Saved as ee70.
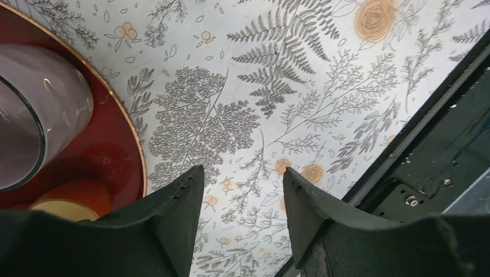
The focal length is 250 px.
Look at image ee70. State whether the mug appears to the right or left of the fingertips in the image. left
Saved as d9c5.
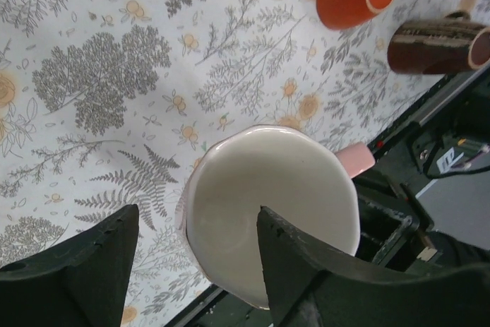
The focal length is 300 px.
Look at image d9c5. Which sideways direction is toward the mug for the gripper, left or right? right
